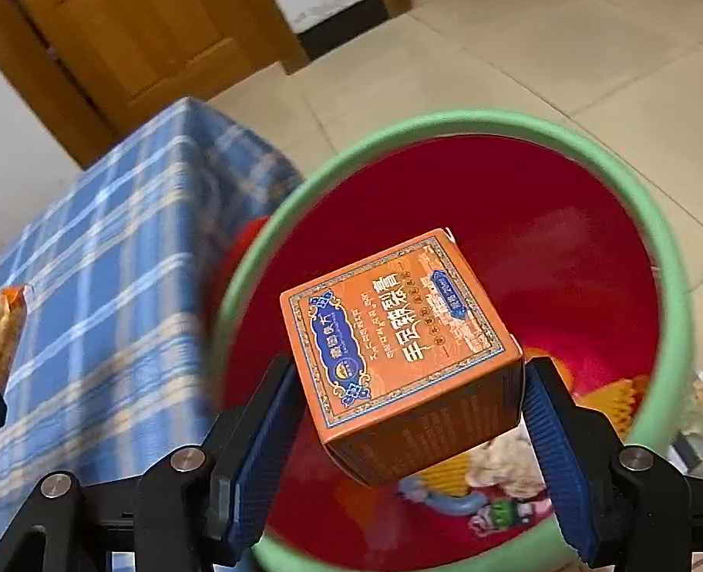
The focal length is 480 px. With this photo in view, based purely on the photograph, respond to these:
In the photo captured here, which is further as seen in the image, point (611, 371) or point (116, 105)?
point (116, 105)

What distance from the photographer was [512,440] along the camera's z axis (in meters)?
0.350

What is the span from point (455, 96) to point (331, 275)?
1.181m

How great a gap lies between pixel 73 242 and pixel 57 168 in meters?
1.625

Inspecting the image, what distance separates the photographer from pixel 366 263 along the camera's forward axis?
0.394 ft

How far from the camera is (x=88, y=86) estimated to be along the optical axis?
1676 millimetres

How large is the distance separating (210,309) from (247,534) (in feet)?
0.661

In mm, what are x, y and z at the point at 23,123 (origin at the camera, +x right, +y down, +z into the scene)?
(-1273, -564, 1418)

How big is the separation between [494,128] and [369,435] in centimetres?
19.1

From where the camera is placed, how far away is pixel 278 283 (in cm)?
29.6

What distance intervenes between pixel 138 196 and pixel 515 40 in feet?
4.104

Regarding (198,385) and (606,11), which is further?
(606,11)

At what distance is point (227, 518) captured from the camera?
72 mm

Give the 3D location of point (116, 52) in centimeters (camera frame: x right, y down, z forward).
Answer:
(-99.5, -90.7, 161.1)

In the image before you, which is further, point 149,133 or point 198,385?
point 149,133

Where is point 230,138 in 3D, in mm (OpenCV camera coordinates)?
(-124, -144, 453)

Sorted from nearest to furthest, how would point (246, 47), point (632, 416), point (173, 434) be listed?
point (173, 434) < point (632, 416) < point (246, 47)

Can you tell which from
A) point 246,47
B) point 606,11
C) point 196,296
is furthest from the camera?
point 246,47

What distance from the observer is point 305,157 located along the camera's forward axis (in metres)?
1.289

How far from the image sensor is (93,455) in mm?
206

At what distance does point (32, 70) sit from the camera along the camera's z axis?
1352mm

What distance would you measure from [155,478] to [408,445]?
58 millimetres

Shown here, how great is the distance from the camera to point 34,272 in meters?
0.370
